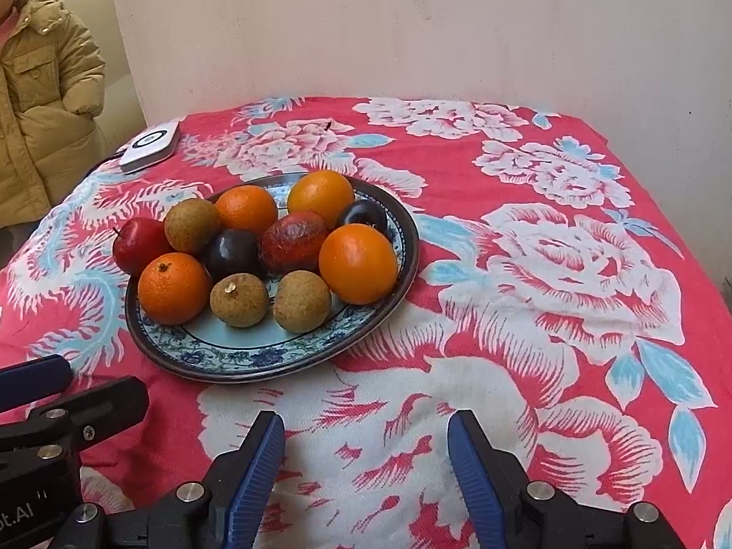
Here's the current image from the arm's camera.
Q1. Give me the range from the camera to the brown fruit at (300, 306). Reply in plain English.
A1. Looking through the camera, the brown fruit at (300, 306) is about 0.142 metres away.

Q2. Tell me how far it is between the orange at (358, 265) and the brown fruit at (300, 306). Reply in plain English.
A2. The orange at (358, 265) and the brown fruit at (300, 306) sit about 0.027 metres from each other.

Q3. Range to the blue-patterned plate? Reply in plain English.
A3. The blue-patterned plate appears at a camera distance of 0.148 metres.

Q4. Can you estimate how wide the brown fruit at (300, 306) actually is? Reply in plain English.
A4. From the image, the width of the brown fruit at (300, 306) is estimated at 0.022 metres.

